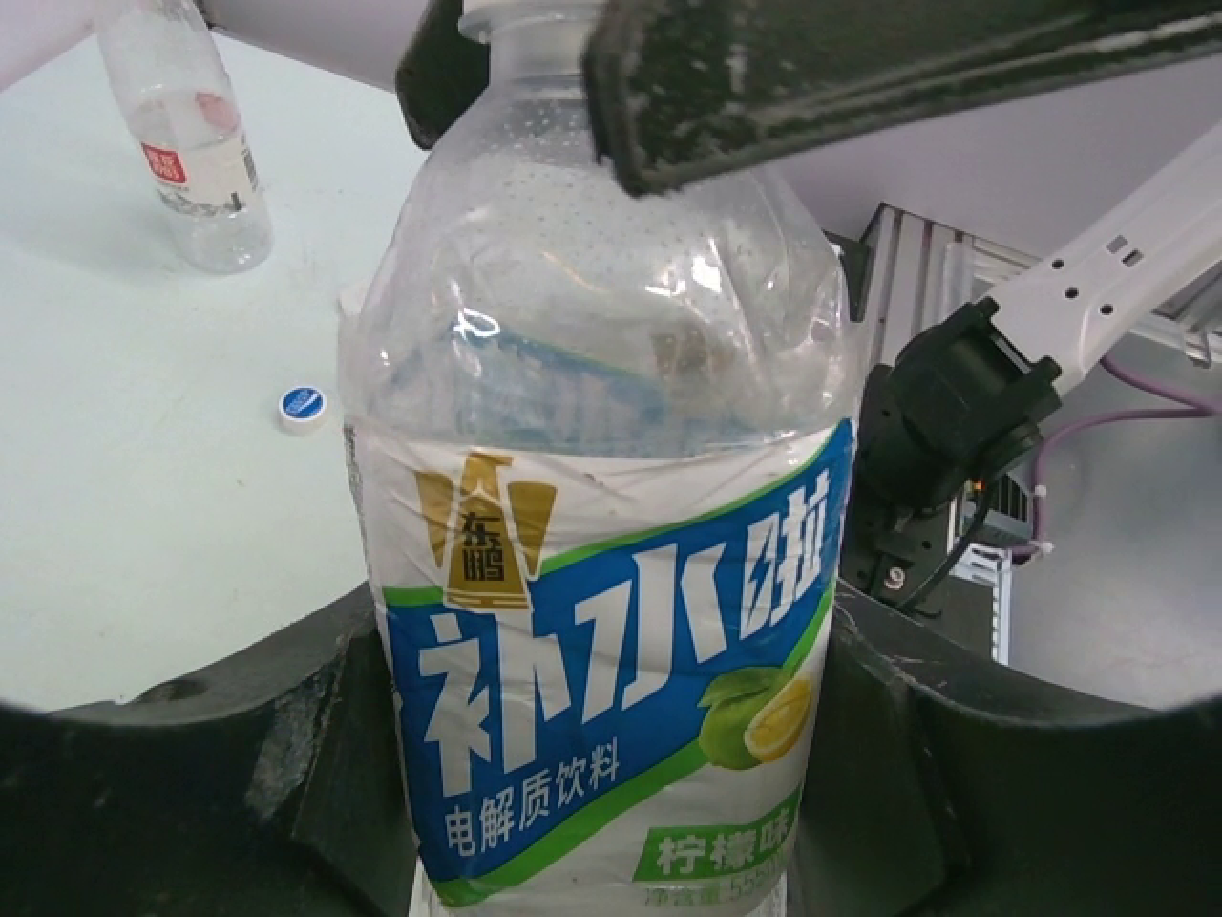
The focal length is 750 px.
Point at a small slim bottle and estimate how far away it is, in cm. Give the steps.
Location: (172, 86)
Opposite edges: (140, 146), (237, 109)
Span in the image = sqrt((237 - 140)^2 + (146 - 109)^2) = 104 px
Real span: about 6.2 cm
Distance = focal length * real span / span in the image = 750 * 6.2 / 104 = 44.7 cm
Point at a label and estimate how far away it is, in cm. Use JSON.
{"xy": [604, 625], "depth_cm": 8.4}
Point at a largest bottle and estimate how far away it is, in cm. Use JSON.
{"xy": [600, 383], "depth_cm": 7.9}
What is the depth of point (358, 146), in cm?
63.7
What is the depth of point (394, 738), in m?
0.107
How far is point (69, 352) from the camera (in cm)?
48.3
